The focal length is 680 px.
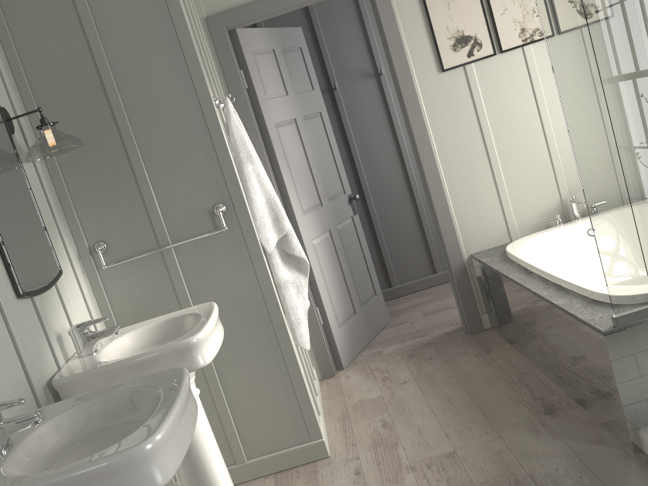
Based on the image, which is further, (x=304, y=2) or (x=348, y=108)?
(x=348, y=108)

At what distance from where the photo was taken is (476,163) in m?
3.99

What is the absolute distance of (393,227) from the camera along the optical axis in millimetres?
5339

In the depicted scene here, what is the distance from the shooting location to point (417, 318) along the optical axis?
187 inches

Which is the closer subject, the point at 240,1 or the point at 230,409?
the point at 230,409

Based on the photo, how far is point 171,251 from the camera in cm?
292

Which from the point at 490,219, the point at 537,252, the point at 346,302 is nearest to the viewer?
the point at 537,252

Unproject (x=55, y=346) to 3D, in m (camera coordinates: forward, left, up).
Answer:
(2.33, 0.94, -0.36)

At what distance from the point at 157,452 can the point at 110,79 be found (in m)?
1.86

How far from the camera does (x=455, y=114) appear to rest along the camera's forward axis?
3942 mm

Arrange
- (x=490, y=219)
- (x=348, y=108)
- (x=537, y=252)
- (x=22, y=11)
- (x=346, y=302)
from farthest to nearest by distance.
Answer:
1. (x=348, y=108)
2. (x=346, y=302)
3. (x=490, y=219)
4. (x=537, y=252)
5. (x=22, y=11)

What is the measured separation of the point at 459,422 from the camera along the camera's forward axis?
3.06 metres

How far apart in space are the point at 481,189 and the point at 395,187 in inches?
52.8

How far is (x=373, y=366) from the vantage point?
13.4ft

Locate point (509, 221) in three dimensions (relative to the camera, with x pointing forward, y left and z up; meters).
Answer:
(4.04, -1.07, 0.13)

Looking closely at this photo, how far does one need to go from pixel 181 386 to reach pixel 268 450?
1500mm

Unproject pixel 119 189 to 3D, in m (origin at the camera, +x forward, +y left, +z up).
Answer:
(2.88, 0.88, 0.23)

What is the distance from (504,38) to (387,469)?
2.44 metres

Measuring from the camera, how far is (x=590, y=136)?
2.15 meters

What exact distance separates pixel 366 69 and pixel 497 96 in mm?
1468

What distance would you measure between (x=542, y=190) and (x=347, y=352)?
1500mm

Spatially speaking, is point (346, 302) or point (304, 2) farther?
point (346, 302)

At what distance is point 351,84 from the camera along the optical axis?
17.0ft
